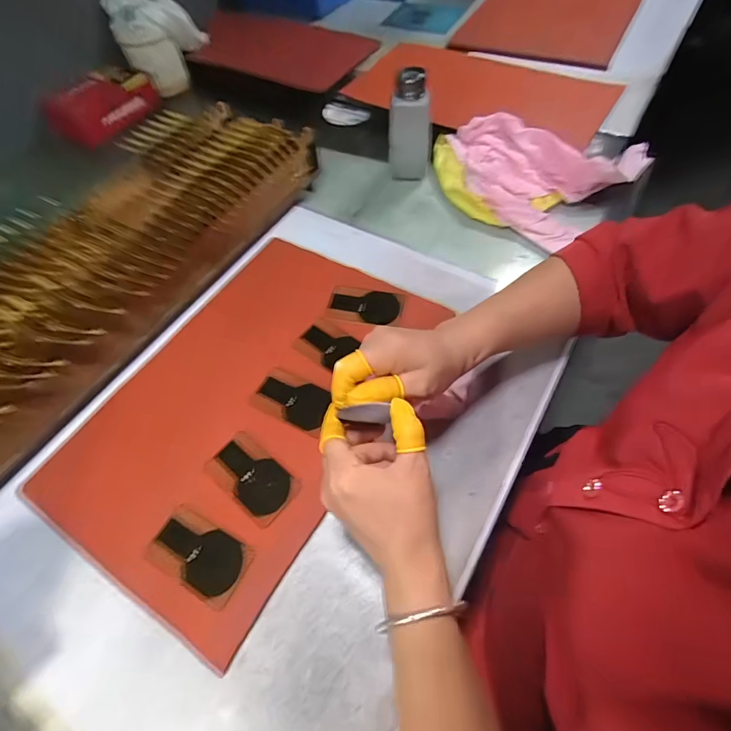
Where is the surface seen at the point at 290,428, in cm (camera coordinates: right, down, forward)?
(-7.2, 6.1, 38.8)

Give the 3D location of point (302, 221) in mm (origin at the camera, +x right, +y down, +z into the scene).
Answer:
(-86, -195, 549)

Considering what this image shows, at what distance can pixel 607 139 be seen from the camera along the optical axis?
55.4 centimetres

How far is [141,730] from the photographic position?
28.4 centimetres

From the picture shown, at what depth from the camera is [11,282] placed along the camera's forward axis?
0.41 metres

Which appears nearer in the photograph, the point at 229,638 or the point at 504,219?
the point at 229,638

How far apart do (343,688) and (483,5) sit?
3.731 feet

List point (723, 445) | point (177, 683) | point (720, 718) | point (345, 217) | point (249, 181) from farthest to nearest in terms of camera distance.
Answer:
point (345, 217)
point (249, 181)
point (177, 683)
point (723, 445)
point (720, 718)

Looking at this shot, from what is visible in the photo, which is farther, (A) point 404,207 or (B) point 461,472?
(A) point 404,207

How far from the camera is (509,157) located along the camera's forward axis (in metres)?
0.55

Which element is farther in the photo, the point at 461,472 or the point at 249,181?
the point at 249,181

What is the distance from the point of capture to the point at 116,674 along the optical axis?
30.3cm

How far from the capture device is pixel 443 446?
37.8 centimetres

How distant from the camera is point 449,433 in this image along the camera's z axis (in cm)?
38.4

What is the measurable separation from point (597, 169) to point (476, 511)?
18.62 inches

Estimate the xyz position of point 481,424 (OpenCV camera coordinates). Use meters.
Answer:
(0.110, 0.056, 0.384)

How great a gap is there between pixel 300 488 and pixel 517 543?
8.51 inches

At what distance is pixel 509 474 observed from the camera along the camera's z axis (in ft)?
1.19

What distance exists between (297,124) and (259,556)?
0.73m

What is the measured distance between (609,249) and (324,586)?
35.8 cm

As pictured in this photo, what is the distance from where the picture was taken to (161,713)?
0.943 ft

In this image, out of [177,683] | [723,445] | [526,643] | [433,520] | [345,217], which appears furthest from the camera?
[345,217]

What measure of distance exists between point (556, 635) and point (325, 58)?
102.3cm
